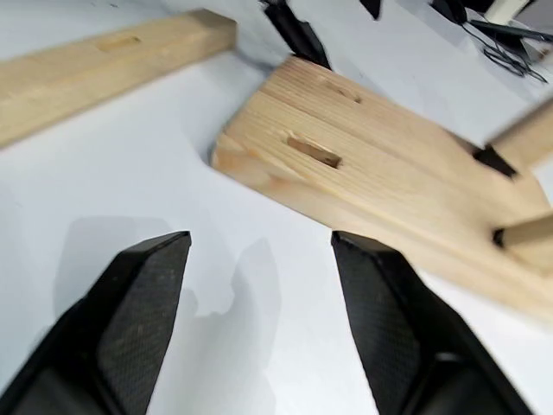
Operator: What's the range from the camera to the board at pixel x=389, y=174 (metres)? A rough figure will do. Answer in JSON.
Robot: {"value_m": 0.17}
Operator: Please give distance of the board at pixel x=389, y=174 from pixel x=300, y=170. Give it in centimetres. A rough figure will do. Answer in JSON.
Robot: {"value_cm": 6}
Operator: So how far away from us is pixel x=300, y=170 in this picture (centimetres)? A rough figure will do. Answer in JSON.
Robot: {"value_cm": 15}
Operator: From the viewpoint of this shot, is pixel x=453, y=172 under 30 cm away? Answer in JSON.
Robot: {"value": true}
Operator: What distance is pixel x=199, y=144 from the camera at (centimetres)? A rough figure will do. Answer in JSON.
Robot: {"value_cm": 17}
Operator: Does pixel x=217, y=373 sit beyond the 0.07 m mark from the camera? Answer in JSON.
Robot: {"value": true}
